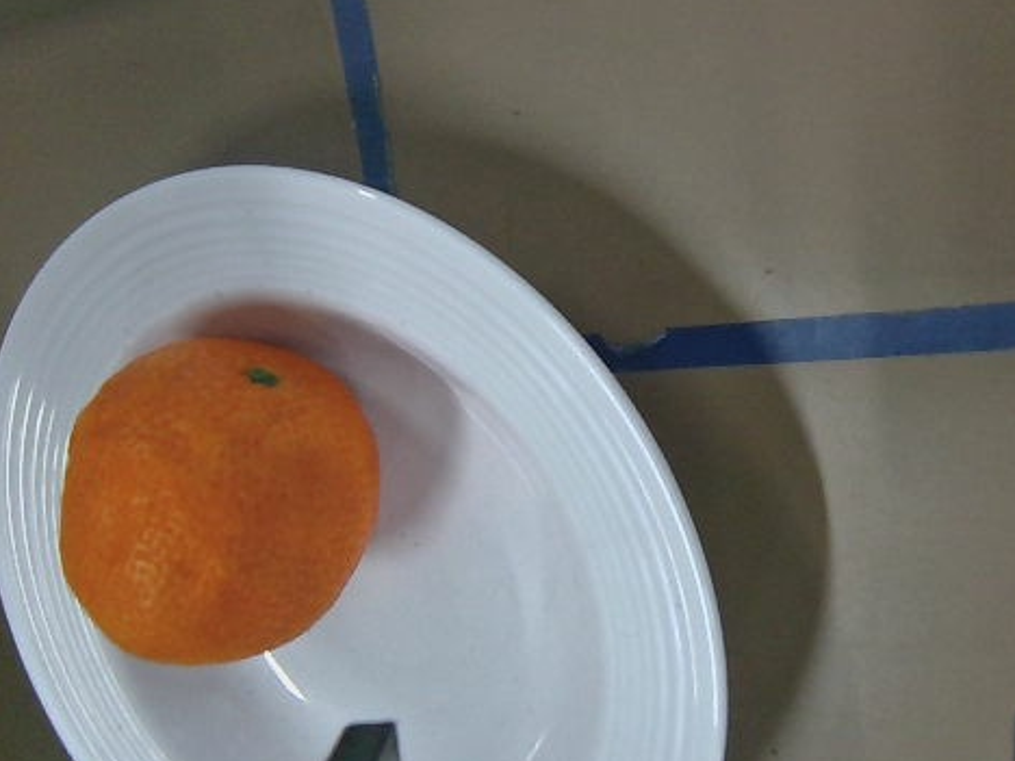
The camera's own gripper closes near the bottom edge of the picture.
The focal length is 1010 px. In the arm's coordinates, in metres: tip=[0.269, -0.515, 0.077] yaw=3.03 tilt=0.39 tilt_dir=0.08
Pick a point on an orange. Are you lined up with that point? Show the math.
Orange: pixel (224, 471)
Spot straight below the gripper: (808, 564)
Gap right in the image: about -0.109 m
Gap up in the image: about 0.030 m
Image right, in the arm's axes = (cos(yaw), sin(yaw)) = (cos(3.03), sin(3.03)) = (-0.994, 0.111)
Image up, in the arm's axes = (-sin(yaw), cos(yaw)) = (-0.111, -0.994)
Move = gap right * image right + gap up * image up = -0.109 * (-0.994, 0.111) + 0.030 * (-0.111, -0.994) = (0.105, -0.042) m
Target = tip + move = (0.269, -0.515) + (0.105, -0.042) = (0.374, -0.557) m
Length of the move = sqrt(0.105^2 + (-0.042)^2) = 0.113 m
Lined up (within 0.02 m)? 0.113 >= 0.02, so no
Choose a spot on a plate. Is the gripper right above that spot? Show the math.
Plate: pixel (528, 618)
Spot straight below the gripper: (808, 564)
Gap right in the image: about -0.070 m
Gap up in the image: about -0.020 m
Image right, in the arm's axes = (cos(yaw), sin(yaw)) = (cos(3.03), sin(3.03)) = (-0.994, 0.111)
Image up, in the arm's axes = (-sin(yaw), cos(yaw)) = (-0.111, -0.994)
Move = gap right * image right + gap up * image up = -0.070 * (-0.994, 0.111) + (-0.020) * (-0.111, -0.994) = (0.072, 0.012) m
Target = tip + move = (0.269, -0.515) + (0.072, 0.012) = (0.341, -0.503) m
Length of the move = sqrt(0.072^2 + 0.012^2) = 0.073 m
Lined up (within 0.02 m)? 0.073 >= 0.02, so no
